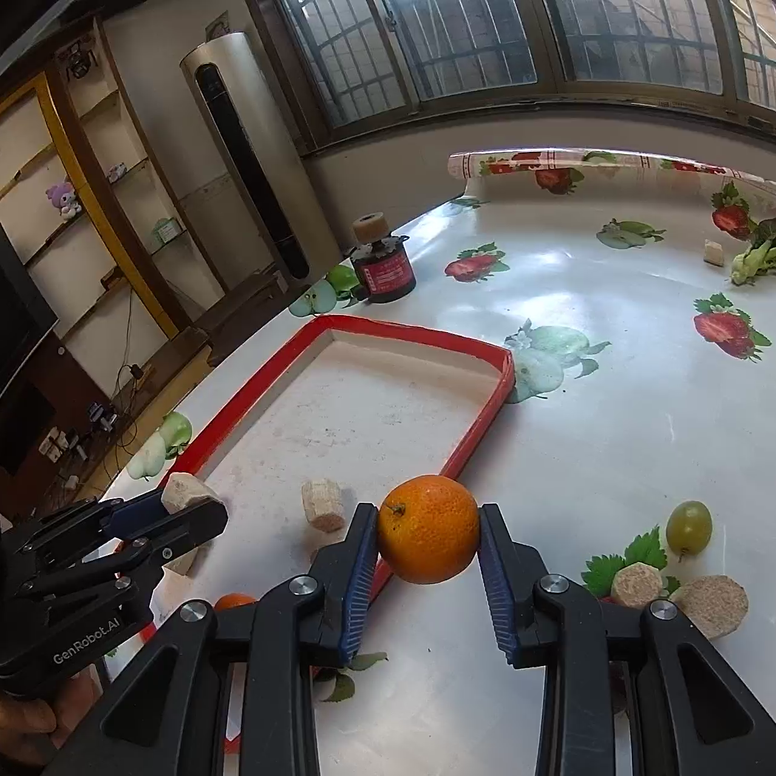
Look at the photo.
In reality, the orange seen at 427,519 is 3.1 cm wide.
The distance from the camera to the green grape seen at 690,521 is 14.2 cm.
